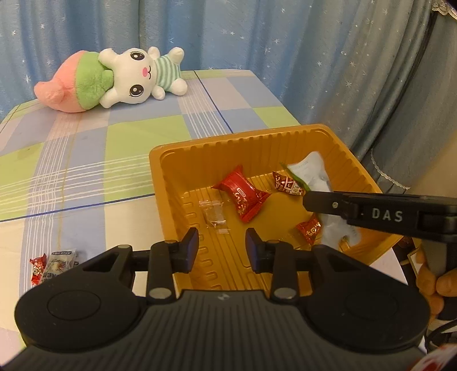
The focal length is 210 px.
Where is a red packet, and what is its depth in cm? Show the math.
Location: (248, 199)
Opposite edges: (227, 175), (259, 210)
Span in the image = √((259 - 227)² + (210 - 175)²) = 47 px
Physical span ≈ 5.9 cm
Depth = focal length × physical span / span in the image = 210 × 5.9 / 47 = 26.4 cm
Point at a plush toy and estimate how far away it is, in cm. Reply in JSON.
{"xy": [142, 74], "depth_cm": 36.6}
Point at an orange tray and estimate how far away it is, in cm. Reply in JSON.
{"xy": [184, 169], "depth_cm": 26.6}
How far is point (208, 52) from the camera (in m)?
0.576
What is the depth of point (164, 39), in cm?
52.8
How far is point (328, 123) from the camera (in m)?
1.094
